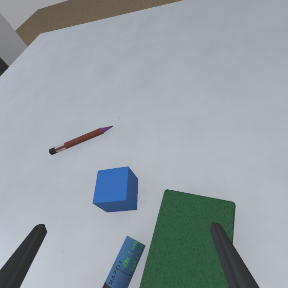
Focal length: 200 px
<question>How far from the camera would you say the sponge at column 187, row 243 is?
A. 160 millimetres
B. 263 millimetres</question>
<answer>A</answer>
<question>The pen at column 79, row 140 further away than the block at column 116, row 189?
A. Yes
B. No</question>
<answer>A</answer>
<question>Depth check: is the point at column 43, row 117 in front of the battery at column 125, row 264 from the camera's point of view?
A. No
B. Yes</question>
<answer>A</answer>
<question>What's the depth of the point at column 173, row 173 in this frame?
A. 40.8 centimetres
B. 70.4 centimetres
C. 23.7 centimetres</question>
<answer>C</answer>
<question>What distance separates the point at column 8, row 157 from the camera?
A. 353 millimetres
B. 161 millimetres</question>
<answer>A</answer>
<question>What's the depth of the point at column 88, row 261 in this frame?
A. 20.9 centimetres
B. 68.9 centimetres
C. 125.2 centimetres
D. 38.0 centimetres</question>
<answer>A</answer>
